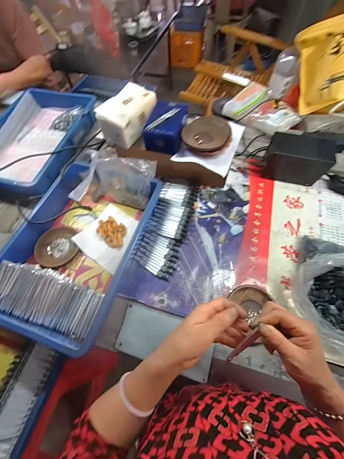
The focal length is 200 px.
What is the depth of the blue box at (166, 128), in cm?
56.4
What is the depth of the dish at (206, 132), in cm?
55.9
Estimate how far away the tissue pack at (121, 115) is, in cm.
57.0
